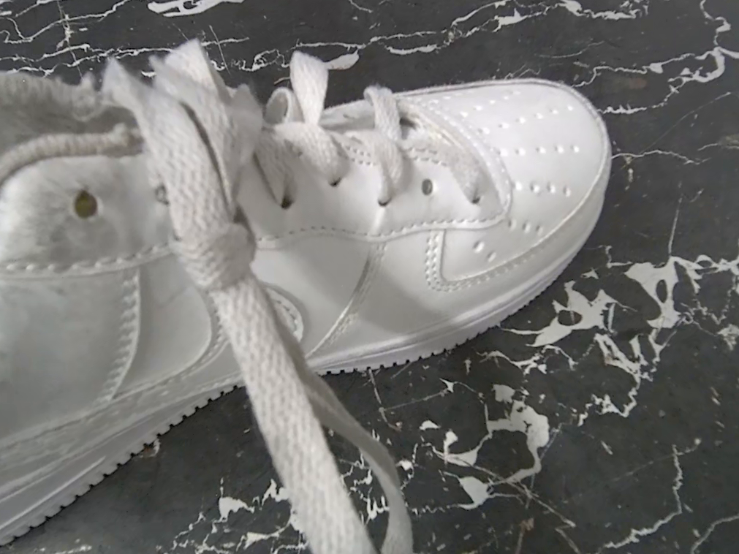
Question: Is the knot too wide for fingers limited to a 3 cm opening? (Y/N)
Answer: N

Question: Say right or left: which way should the knot move to be centred horizontally in this photo?
Answer: right

